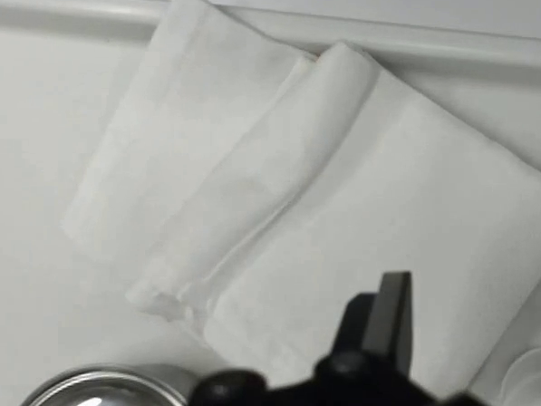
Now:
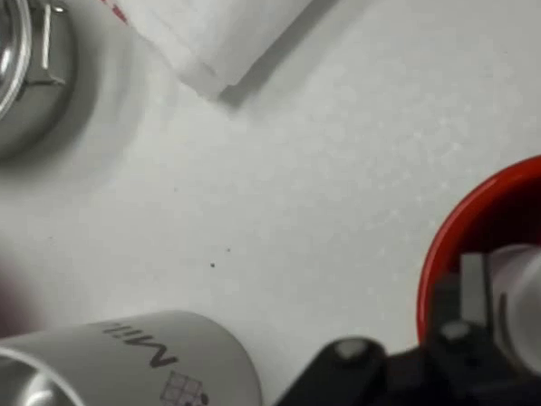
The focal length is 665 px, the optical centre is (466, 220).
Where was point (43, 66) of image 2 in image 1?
out of view
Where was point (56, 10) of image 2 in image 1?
hidden
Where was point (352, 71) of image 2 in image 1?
out of view
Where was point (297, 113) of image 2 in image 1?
out of view
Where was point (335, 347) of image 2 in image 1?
on the gripper
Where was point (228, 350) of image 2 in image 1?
out of view
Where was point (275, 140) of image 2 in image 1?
out of view
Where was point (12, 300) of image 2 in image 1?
out of view
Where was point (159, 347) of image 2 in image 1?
out of view
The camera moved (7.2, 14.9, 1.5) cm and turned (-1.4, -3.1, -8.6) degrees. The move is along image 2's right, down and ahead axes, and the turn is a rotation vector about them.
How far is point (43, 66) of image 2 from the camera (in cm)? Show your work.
Same point in image 1: out of view, so can't triangulate
Estimated depth ≈ 27.6 cm
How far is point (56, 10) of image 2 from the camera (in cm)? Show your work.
Same point in image 1: hidden, so can't triangulate
Estimated depth ≈ 28.6 cm
